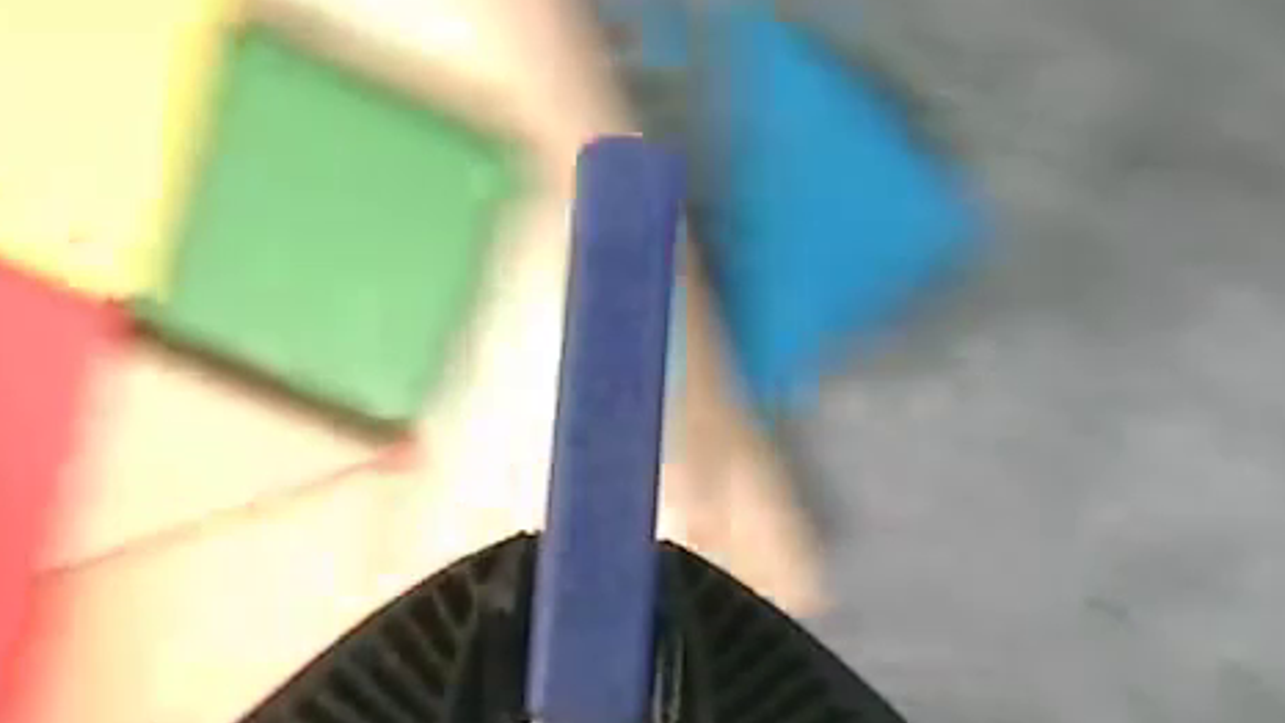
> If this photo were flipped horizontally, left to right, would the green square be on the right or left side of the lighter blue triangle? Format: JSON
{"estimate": "right"}
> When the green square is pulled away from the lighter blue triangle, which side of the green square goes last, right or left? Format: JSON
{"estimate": "right"}
